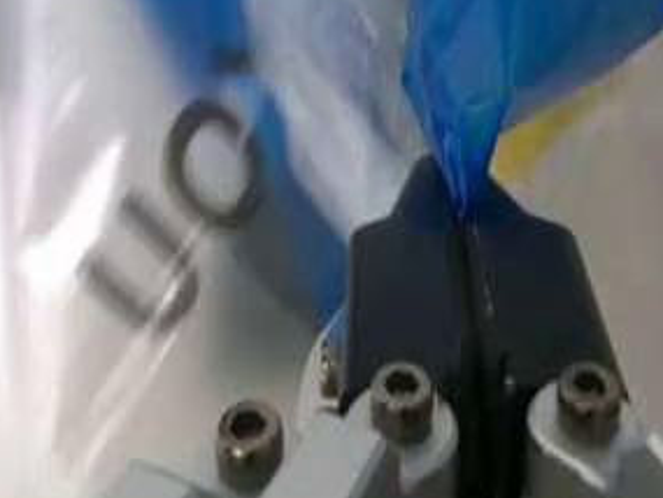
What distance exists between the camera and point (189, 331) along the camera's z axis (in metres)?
0.26

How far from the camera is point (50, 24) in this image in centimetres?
19.9

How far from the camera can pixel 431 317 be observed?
0.340 ft

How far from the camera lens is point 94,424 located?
0.26 meters

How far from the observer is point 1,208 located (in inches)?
8.60

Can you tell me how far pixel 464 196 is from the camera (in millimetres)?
125

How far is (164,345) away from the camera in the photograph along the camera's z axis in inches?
10.07

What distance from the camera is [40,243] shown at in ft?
0.73

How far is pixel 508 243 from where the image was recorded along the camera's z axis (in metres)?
0.12
